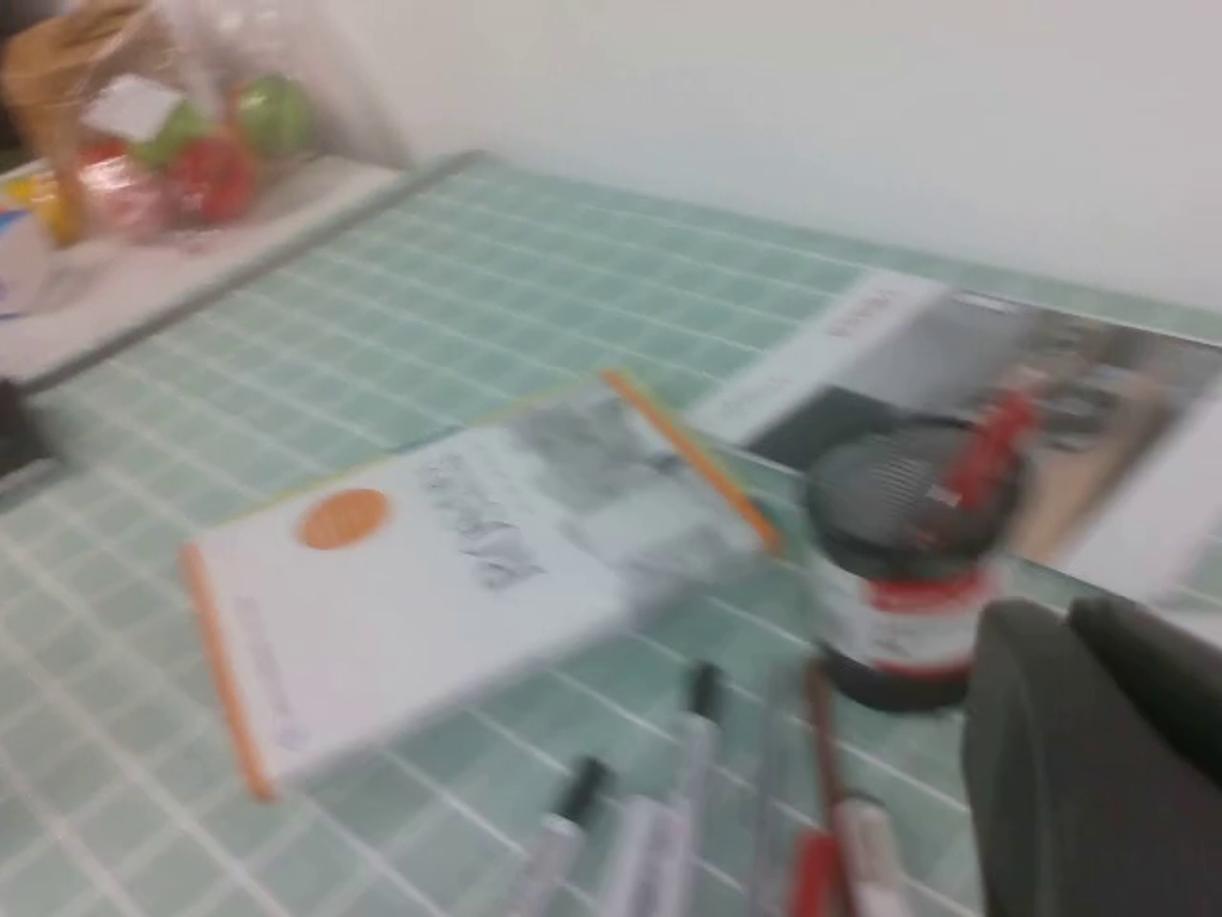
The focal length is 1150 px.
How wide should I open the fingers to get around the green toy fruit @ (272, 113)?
84 mm.
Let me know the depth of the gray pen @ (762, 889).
446 mm.
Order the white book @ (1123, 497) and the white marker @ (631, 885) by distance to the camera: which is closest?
The white marker.
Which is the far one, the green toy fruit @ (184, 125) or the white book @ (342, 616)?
The green toy fruit.
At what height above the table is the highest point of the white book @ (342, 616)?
44 mm.
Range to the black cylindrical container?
459 mm.
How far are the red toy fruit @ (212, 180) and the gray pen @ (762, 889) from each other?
917 mm.
